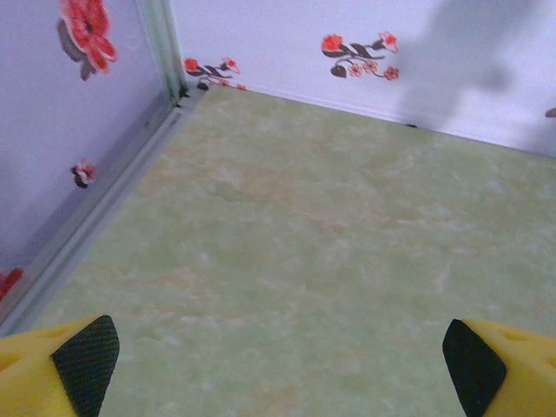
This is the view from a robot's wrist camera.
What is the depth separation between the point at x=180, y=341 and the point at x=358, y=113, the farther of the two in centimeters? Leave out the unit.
21.2

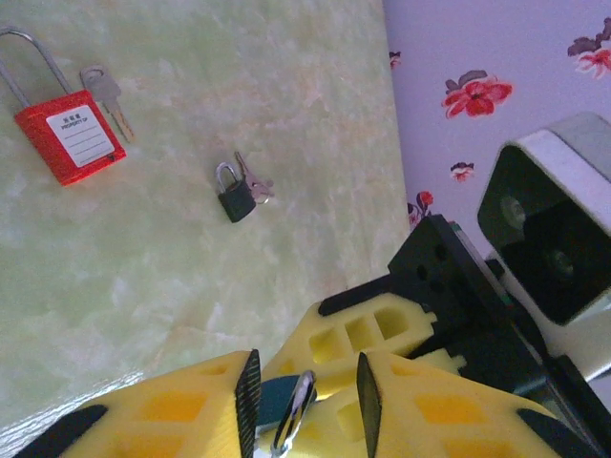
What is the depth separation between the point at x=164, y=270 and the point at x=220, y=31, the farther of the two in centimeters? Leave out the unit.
6.9

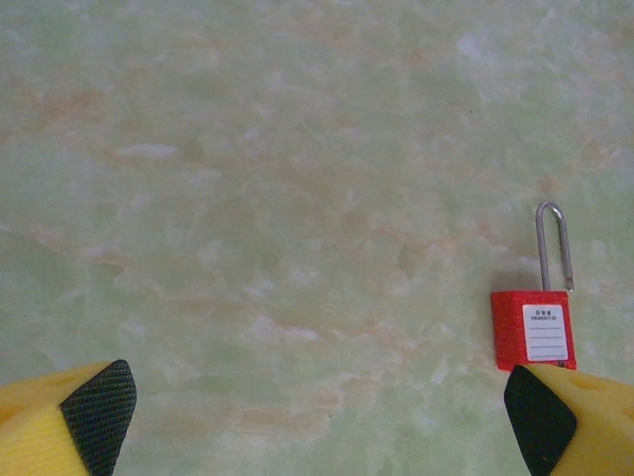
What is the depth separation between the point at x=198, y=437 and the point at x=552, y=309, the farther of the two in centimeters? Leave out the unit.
3.6

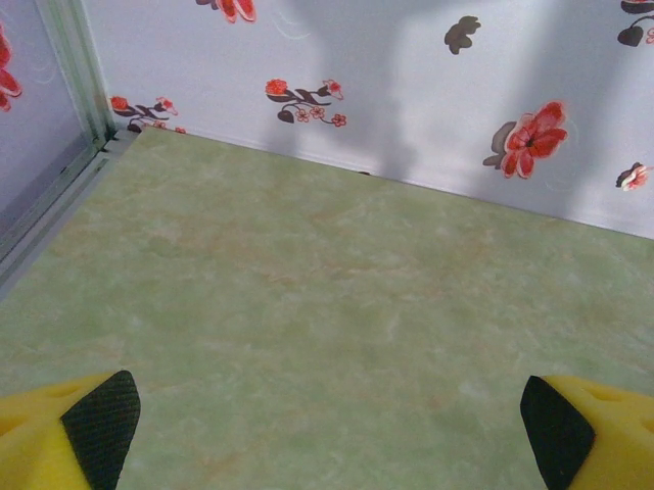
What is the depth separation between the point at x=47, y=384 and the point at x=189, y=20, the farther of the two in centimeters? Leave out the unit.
13.5

